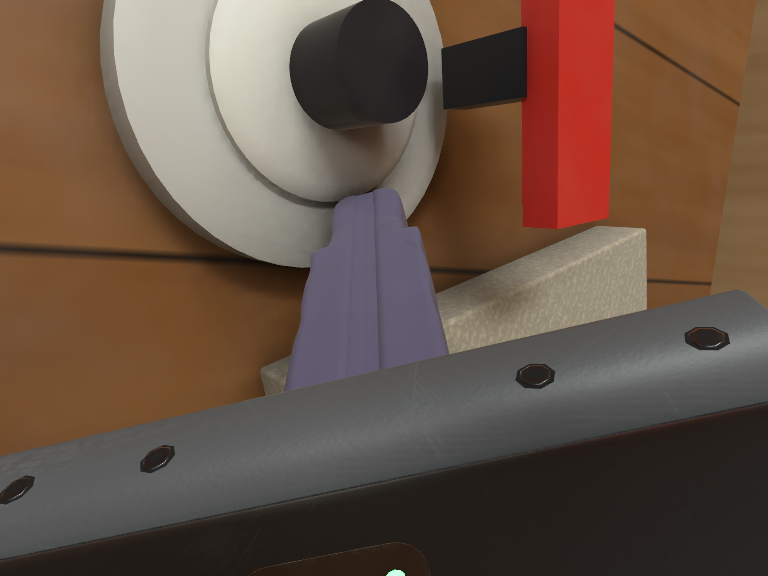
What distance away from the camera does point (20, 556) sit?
6.6 cm

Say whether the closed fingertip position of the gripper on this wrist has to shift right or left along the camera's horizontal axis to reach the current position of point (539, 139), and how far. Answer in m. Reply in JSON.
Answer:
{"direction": "right", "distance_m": 0.051}

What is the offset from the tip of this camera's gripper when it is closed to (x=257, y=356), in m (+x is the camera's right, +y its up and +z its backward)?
(-0.041, -0.045, -0.008)

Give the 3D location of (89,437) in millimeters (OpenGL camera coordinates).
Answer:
(-44, -22, -82)

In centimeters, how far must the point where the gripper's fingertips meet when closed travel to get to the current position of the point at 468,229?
8.0

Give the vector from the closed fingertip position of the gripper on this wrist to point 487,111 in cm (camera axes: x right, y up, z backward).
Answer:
(5.0, 5.9, -6.5)

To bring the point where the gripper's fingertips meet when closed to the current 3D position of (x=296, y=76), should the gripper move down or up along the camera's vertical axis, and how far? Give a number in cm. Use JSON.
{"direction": "up", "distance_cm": 3.9}

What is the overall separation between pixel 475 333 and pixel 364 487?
0.163m

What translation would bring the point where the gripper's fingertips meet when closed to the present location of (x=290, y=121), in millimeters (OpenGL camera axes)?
(-24, 28, 24)

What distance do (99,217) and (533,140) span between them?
0.130m

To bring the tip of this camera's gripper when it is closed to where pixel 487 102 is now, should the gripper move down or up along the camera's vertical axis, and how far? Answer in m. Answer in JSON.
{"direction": "up", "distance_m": 0.039}

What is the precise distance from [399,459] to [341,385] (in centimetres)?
1.7

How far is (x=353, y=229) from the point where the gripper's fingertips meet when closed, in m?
0.032

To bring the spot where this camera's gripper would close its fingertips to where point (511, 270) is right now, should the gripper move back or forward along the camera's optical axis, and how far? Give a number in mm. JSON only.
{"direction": "forward", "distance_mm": 74}

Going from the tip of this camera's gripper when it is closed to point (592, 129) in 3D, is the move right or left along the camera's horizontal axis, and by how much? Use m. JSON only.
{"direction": "right", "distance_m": 0.069}

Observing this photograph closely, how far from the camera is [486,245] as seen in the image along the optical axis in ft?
0.858

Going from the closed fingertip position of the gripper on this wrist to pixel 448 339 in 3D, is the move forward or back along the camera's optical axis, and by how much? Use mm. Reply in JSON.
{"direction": "forward", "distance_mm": 25}

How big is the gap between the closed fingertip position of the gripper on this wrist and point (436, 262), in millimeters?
64

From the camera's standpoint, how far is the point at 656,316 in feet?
0.237

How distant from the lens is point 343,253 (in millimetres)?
140
